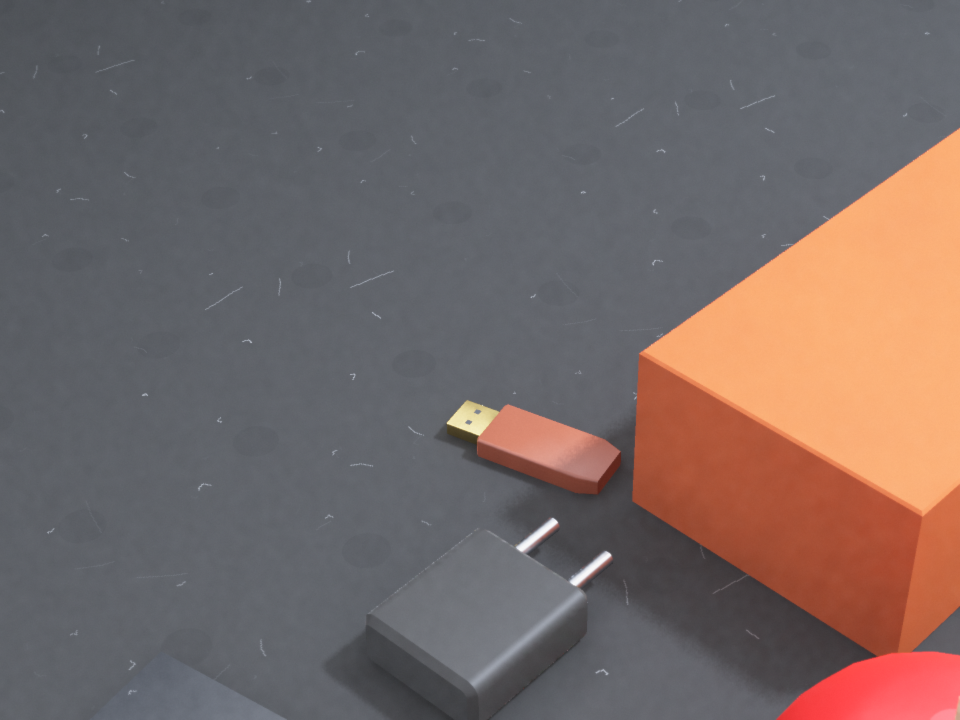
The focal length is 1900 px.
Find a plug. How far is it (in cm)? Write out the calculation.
Position in the image: (481, 622)
Opposite edges: (445, 553), (544, 669)
Span in pixels = sqrt((544 - 445)^2 + (669 - 553)^2) = 153 px
Physical span: about 4.1 cm
Distance from the camera = focal length * physical span / span in pixels = 1900 * 4.1 / 153 = 50.9 cm
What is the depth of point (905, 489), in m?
0.461
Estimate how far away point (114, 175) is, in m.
0.672
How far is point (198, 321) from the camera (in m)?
0.607
